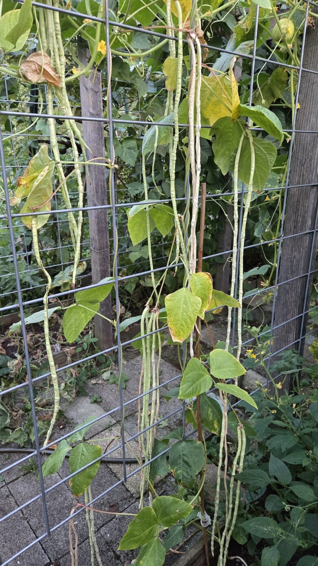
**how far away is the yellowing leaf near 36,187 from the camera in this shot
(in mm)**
762 millimetres

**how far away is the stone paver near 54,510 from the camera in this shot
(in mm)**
1404 millimetres

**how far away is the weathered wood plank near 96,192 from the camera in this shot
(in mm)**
1964 millimetres

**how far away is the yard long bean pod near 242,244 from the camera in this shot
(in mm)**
991 millimetres

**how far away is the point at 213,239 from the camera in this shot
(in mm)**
2574 millimetres

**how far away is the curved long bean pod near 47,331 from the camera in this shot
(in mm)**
802 millimetres

